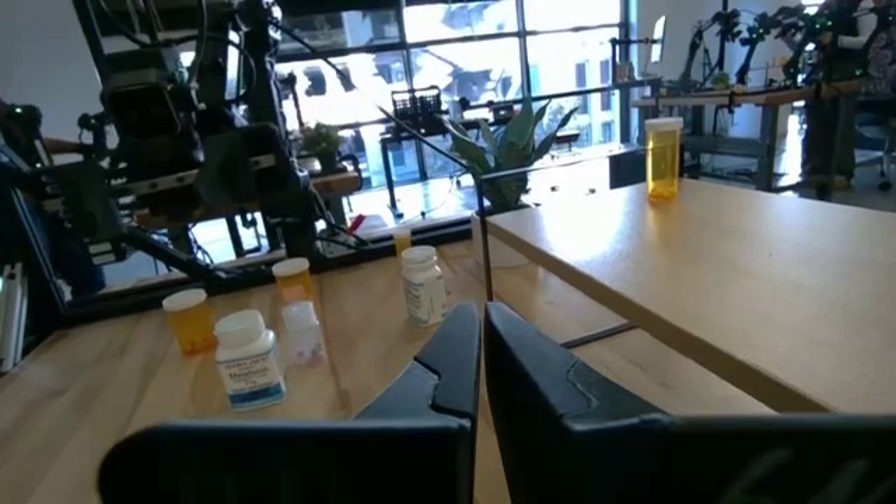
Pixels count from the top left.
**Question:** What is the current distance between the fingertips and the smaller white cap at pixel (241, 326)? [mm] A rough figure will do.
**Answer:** 348 millimeters

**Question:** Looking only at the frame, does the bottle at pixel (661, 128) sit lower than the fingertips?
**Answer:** No

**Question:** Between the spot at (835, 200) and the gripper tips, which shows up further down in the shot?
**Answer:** The gripper tips

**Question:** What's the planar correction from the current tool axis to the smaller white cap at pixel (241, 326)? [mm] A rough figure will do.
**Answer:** Left by 192 millimeters, down by 142 millimeters

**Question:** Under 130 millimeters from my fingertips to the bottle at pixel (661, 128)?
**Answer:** No

